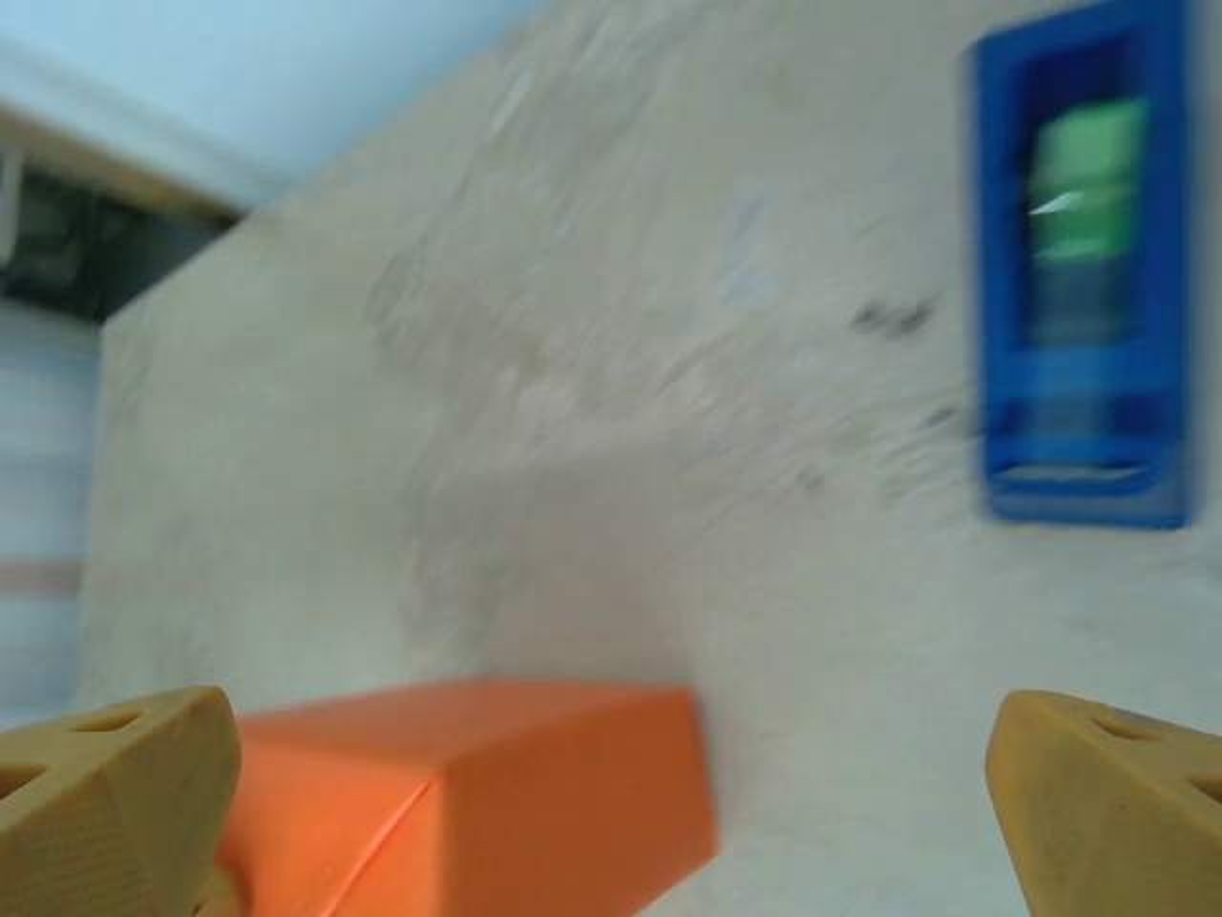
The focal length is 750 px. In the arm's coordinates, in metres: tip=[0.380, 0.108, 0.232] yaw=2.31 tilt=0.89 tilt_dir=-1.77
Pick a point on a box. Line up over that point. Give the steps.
Box: pixel (480, 791)
Where the gripper would land: (977, 654)
Error right in the image ≈ -0.109 m
Error up in the image ≈ -0.037 m
Image right, in the arm's axes = (cos(yaw), sin(yaw)) = (cos(2.31), sin(2.31)) = (-0.674, 0.739)
Image up, in the arm's axes = (-sin(yaw), cos(yaw)) = (-0.739, -0.674)
Move = error right * image right + error up * image up = -0.109 * (-0.674, 0.739) + (-0.037) * (-0.739, -0.674) = (0.101, -0.056) m
New position = tip + move = (0.380, 0.108) + (0.101, -0.056) = (0.481, 0.052) m
Distance to move = sqrt(0.101^2 + (-0.056)^2) = 0.115 m
Already lined up (within 0.02 m)? 0.115 >= 0.02, so no
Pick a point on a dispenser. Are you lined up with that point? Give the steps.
Dispenser: pixel (1079, 268)
Where the gripper would land: (977, 654)
Error right in the image ≈ 0.049 m
Error up in the image ≈ 0.112 m
Image right, in the arm's axes = (cos(yaw), sin(yaw)) = (cos(2.31), sin(2.31)) = (-0.674, 0.739)
Image up, in the arm's axes = (-sin(yaw), cos(yaw)) = (-0.739, -0.674)
Move = error right * image right + error up * image up = 0.049 * (-0.674, 0.739) + 0.112 * (-0.739, -0.674) = (-0.116, -0.039) m
New position = tip + move = (0.380, 0.108) + (-0.116, -0.039) = (0.264, 0.069) m
Distance to move = sqrt((-0.116)^2 + (-0.039)^2) = 0.122 m
Lined up (within 0.02 m)? 0.122 >= 0.02, so no
